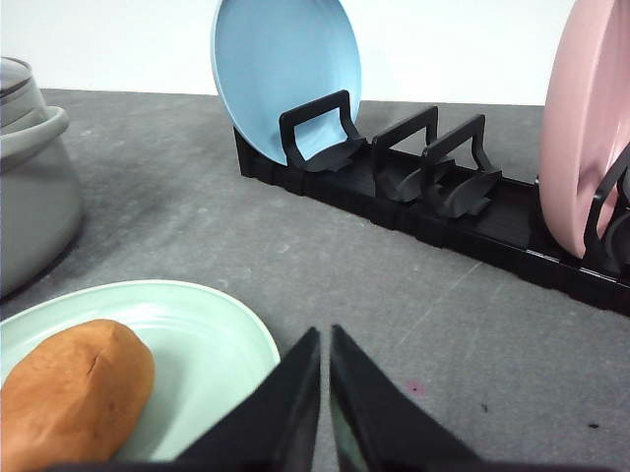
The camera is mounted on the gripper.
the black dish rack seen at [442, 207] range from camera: 36.4 centimetres
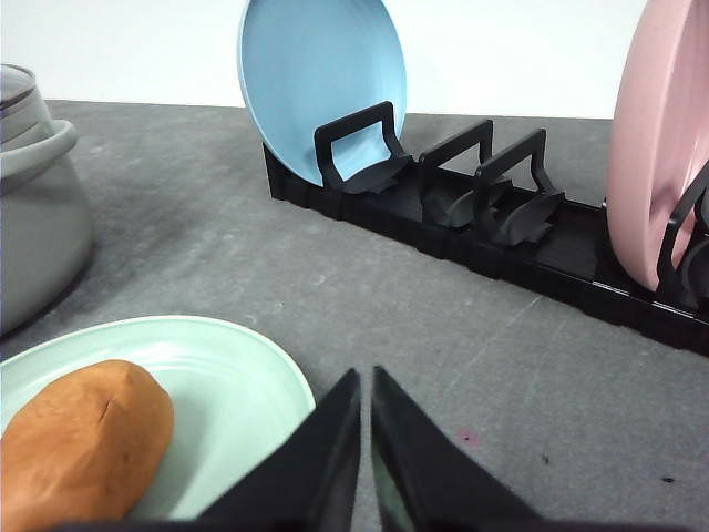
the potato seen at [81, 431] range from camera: 19.3 centimetres
